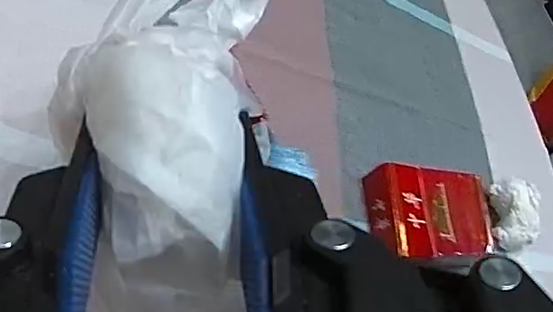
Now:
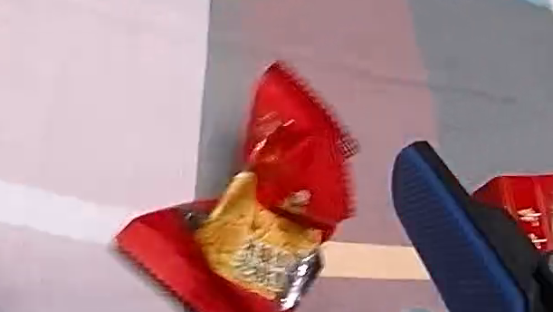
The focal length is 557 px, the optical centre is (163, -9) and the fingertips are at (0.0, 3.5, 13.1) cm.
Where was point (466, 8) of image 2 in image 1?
[376, 25]
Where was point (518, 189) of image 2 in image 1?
[402, 175]
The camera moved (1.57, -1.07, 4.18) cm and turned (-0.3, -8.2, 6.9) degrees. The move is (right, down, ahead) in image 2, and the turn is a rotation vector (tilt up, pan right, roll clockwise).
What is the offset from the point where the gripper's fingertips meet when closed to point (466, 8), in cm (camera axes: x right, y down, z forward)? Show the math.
Same point in image 1: (376, 25)
Lens distortion: too large to triangulate
Estimated depth: about 31.7 cm
Right of the camera: about 19.3 cm
Down from the camera: about 1.1 cm
From the fingertips = (right, down, depth) - fingertips = (19.3, 1.1, 31.7) - (0.0, 3.5, 13.1) = (19.3, -2.4, 18.6) cm
Between the fingers? no
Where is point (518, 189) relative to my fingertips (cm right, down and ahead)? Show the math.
Same point in image 1: (402, 175)
Lens distortion: too large to triangulate
Estimated depth: about 20.7 cm
Right of the camera: about 16.4 cm
Down from the camera: about 9.1 cm
From the fingertips = (right, down, depth) - fingertips = (16.4, 9.1, 20.7) - (0.0, 3.5, 13.1) = (16.4, 5.6, 7.6) cm
Between the fingers? no
